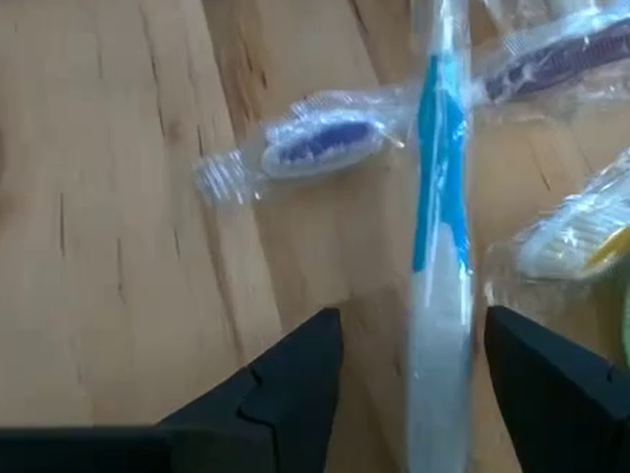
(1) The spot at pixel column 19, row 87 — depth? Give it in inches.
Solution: 5.1 inches
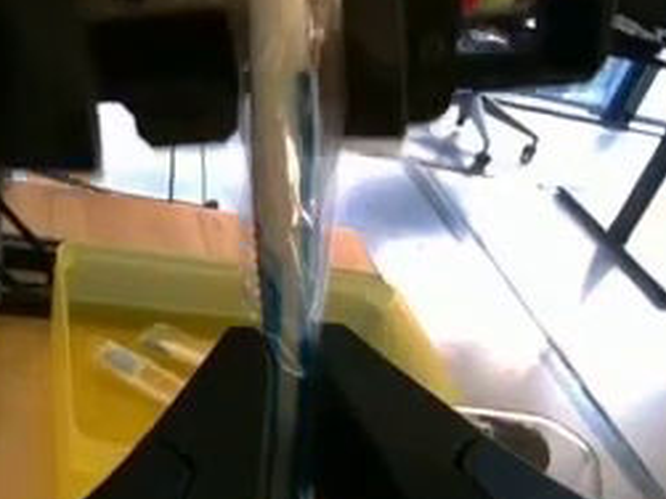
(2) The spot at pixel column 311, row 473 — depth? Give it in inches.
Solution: 3.6 inches
